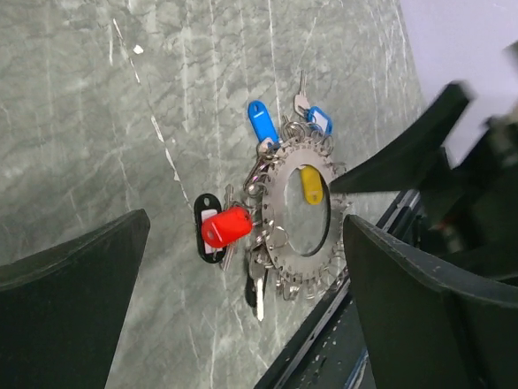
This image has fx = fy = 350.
For the silver key @ (300, 101) to end up where the blue tag @ (259, 115) is, the camera-frame move is 4 centimeters to the left, 2 centimeters down and 5 centimeters back.
In image coordinates, the red key @ (225, 227) lies on the following side of the gripper: left.
The answer for where the red key @ (225, 227) is vertically in the image relative to the blue tag is down.
the red key @ (225, 227) is the destination; in depth from the camera, the silver key @ (300, 101) goes closer
